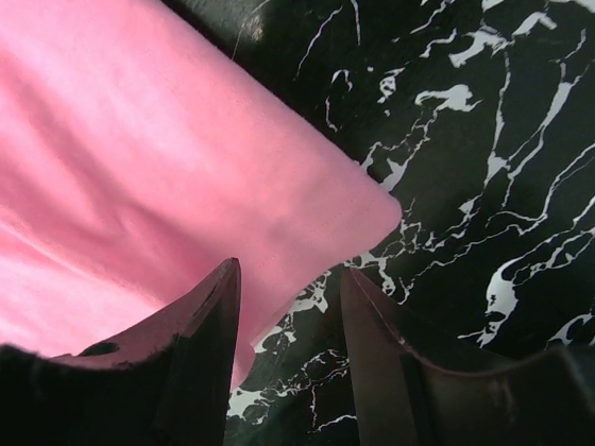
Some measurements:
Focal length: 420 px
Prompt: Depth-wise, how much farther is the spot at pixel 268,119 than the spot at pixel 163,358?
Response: 77 millimeters

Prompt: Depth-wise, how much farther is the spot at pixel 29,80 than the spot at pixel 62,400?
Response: 102 millimeters

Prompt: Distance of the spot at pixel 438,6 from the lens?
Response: 141 millimeters

